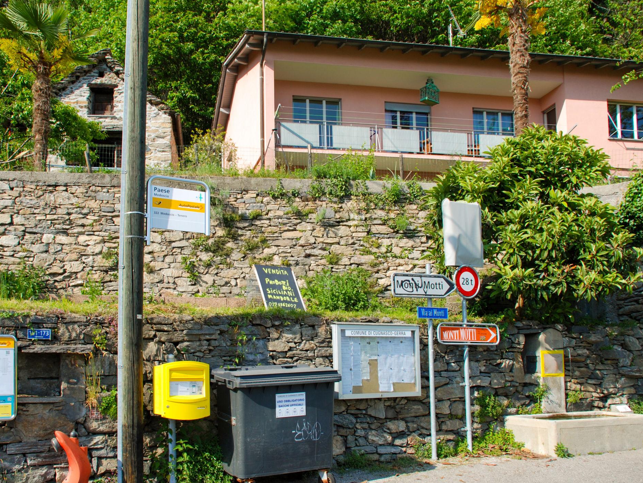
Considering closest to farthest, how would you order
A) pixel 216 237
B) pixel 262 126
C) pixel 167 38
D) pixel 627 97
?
pixel 216 237, pixel 262 126, pixel 627 97, pixel 167 38

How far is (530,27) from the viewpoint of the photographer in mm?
14587

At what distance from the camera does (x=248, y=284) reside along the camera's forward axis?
10905 mm

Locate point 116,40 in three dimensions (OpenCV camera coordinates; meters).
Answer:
(-8.66, -8.46, 24.41)

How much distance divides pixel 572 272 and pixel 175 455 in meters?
6.33

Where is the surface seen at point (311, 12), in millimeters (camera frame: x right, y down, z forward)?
(-450, -10130, 25712)

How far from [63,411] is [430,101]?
1461cm

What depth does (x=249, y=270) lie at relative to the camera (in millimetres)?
11069

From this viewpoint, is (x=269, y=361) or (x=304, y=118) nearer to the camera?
(x=269, y=361)

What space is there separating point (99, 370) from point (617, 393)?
25.5ft

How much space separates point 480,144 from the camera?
1733cm

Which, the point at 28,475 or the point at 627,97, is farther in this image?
the point at 627,97

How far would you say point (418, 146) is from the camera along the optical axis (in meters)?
16.8

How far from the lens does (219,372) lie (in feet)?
20.8

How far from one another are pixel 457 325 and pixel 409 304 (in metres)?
2.72

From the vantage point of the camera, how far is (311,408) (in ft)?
20.5

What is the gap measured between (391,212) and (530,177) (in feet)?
10.7

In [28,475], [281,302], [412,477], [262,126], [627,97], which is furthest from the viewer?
[627,97]

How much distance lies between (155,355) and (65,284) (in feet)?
16.0

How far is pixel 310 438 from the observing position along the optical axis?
20.2ft

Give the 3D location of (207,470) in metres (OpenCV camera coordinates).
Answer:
(-1.18, 2.37, 6.02)

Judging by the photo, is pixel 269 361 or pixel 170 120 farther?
pixel 170 120

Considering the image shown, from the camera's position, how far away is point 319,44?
16.2m
